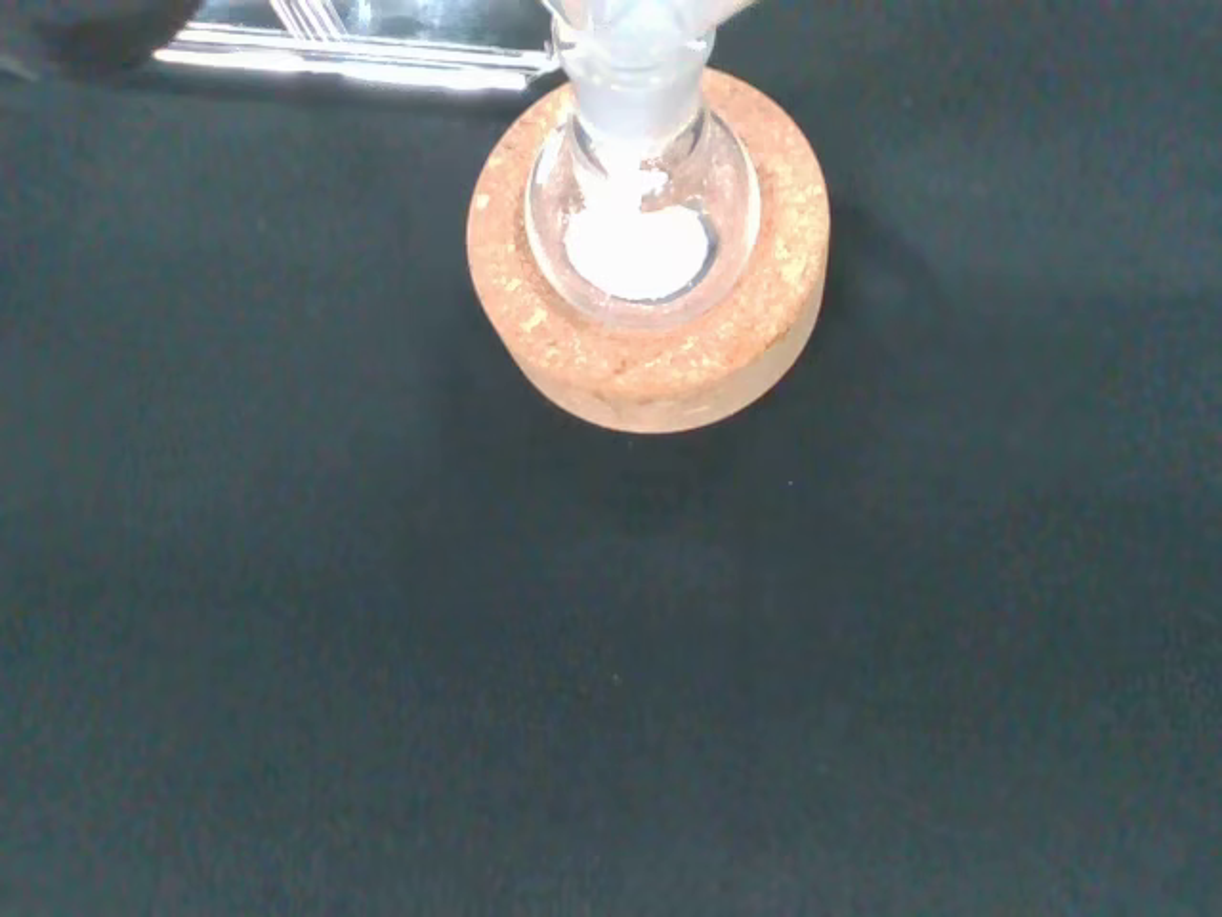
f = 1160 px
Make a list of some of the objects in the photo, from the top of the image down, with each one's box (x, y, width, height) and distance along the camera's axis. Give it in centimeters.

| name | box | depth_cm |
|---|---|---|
| clear glass flask | [525, 0, 235, 329] | 23.4 |
| round cork ring | [468, 71, 363, 363] | 24.3 |

